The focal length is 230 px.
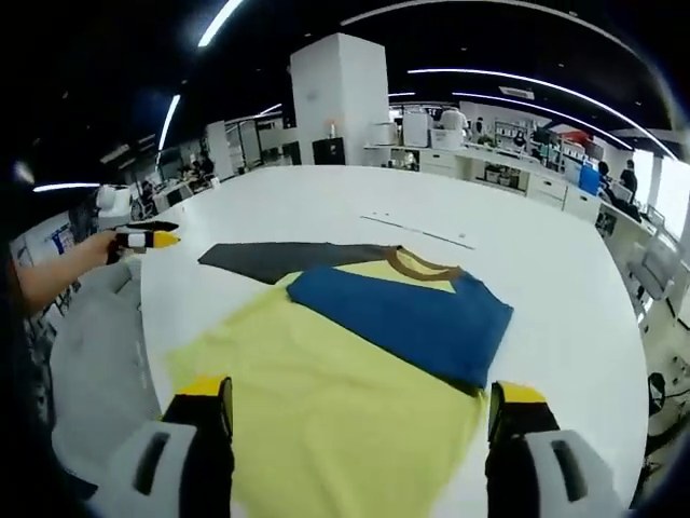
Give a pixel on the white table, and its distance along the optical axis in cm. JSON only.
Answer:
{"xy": [323, 205], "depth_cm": 67.2}

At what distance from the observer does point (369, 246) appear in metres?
0.442

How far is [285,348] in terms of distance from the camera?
10.36 inches

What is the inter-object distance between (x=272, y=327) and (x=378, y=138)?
2.640 m

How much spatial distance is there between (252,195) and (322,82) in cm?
236.4

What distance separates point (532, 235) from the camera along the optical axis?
1.501ft

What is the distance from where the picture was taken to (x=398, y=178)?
0.905m

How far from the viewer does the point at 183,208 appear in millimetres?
1047

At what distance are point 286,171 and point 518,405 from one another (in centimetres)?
161.4

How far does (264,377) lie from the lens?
229mm

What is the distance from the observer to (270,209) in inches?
27.76

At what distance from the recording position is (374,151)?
270.7 cm

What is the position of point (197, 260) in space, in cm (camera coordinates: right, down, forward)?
(-39.9, -4.1, 47.2)

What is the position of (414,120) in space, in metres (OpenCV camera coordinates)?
(0.608, -1.638, 1.916)

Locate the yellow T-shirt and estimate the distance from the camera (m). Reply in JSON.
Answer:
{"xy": [323, 399], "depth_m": 0.207}

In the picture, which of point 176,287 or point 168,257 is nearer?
point 176,287

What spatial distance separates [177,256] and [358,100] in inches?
110.59

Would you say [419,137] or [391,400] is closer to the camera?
[391,400]

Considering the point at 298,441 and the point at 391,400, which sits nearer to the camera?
the point at 298,441
